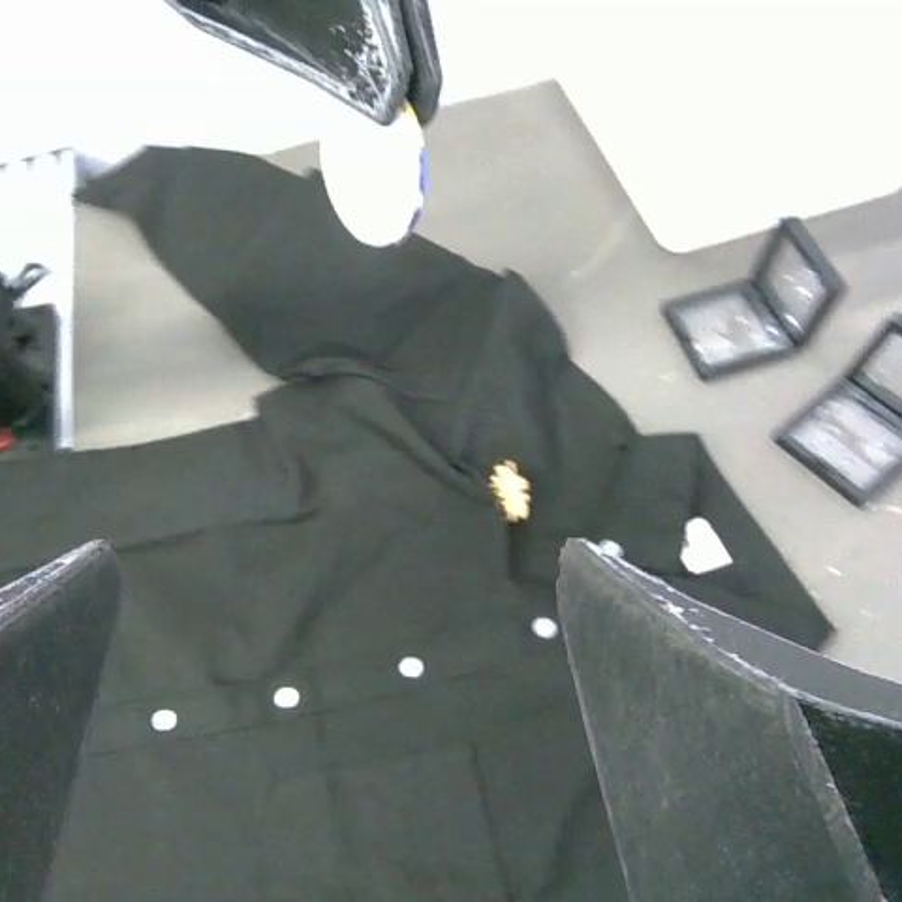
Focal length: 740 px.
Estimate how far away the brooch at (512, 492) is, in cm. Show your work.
Real size ≈ 4.4 cm
Edges: (501, 463), (524, 523)
Apparent size = √((524 - 501)² + (523 - 463)²) = 64 px
Distance = focal length · real size / apparent size = 740 · 4.4 / 64 = 50.9 cm
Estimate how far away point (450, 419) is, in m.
0.538
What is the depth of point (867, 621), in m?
0.447
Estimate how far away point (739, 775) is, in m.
0.083
